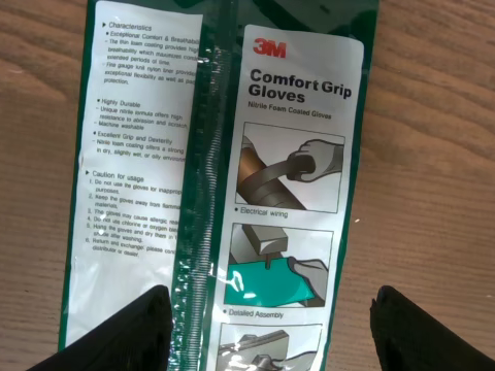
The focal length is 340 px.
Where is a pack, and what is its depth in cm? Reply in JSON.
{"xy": [229, 78], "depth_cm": 15.6}
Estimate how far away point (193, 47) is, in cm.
15.3
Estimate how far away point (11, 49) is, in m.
0.157
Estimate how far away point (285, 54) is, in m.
0.160
